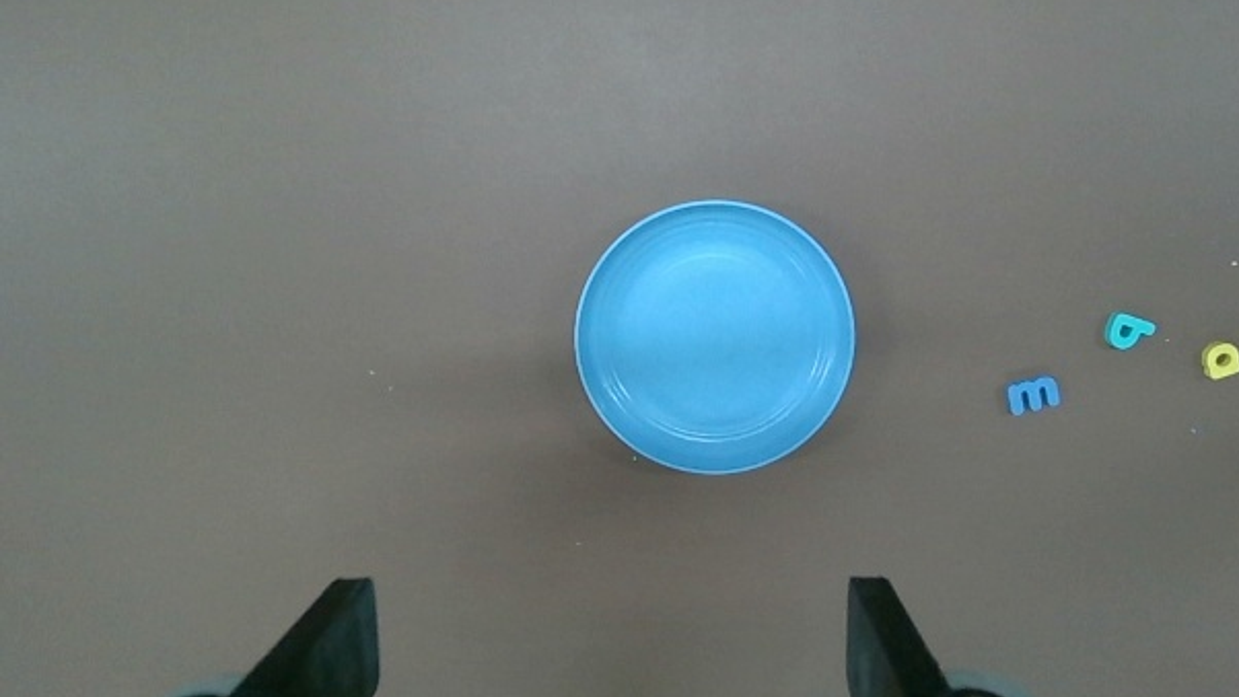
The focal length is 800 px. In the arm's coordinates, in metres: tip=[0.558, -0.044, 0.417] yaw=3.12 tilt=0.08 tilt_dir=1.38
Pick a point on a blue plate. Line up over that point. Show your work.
Blue plate: pixel (715, 321)
Spot straight below the gripper: (658, 282)
Gap right in the image ≈ 0.041 m
Gap up in the image ≈ -0.029 m
Image right, in the arm's axes = (cos(yaw), sin(yaw)) = (cos(3.12), sin(3.12)) = (-1.000, 0.022)
Image up, in the arm's axes = (-sin(yaw), cos(yaw)) = (-0.022, -1.000)
Move = gap right × image right + gap up × image up = 0.041 × (-1.000, 0.022) + (-0.029) × (-0.022, -1.000) = (-0.040, 0.030) m
New position = tip + move = (0.558, -0.044) + (-0.040, 0.030) = (0.518, -0.014) m
Length of the move = √((-0.040)² + 0.030²) = 0.050 m
Lined up already (within 0.02 m)? 0.050 ≥ 0.02, so no
